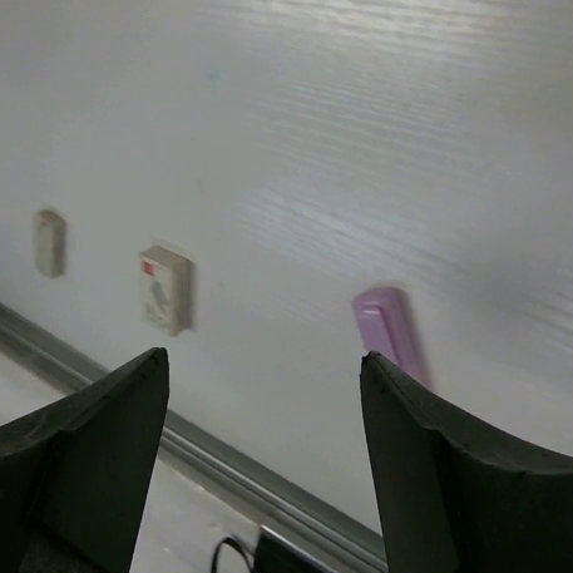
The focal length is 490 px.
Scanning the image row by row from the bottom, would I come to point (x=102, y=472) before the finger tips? yes
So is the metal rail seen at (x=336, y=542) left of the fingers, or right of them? right
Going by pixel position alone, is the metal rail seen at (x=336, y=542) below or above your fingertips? below
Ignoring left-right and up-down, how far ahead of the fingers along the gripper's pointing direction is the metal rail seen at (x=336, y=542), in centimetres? 1.3 cm
